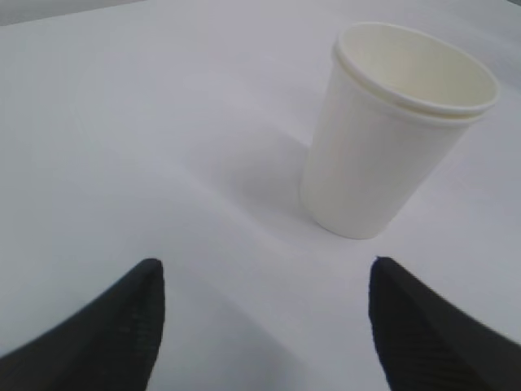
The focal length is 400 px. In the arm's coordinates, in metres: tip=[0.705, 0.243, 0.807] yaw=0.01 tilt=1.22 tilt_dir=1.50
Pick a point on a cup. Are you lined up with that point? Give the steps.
Cup: at (386, 120)
Going straight down, the gripper lands at: (238, 357)
Error right in the picture ≈ 0.039 m
Error up in the picture ≈ 0.061 m
Picture right, in the arm's axes = (cos(yaw), sin(yaw)) = (cos(0.01), sin(0.01)) = (1.000, 0.010)
Picture up, in the arm's axes = (-sin(yaw), cos(yaw)) = (-0.010, 1.000)
Move = error right · picture right + error up · picture up = 0.039 · (1.000, 0.010) + 0.061 · (-0.010, 1.000) = (0.038, 0.061) m
New position = tip + move = (0.705, 0.243) + (0.038, 0.061) = (0.743, 0.304) m
Distance to move = √(0.038² + 0.061²) = 0.072 m
Lined up (within 0.02 m)? 0.072 ≥ 0.02, so no
